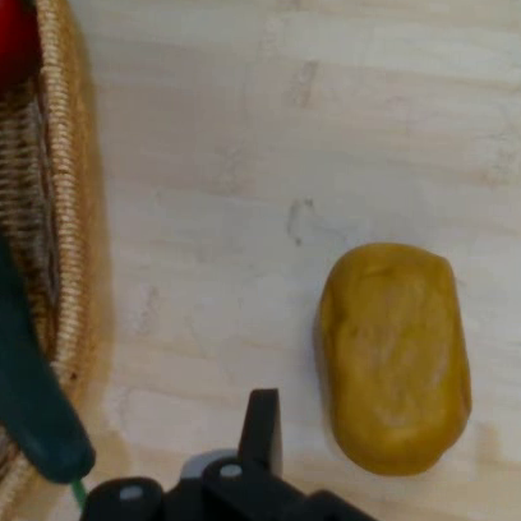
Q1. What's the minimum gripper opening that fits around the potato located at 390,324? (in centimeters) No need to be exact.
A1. 5 centimeters

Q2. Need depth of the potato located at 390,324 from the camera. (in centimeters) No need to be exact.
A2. 29 centimeters

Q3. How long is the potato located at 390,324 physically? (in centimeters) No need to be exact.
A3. 9 centimeters

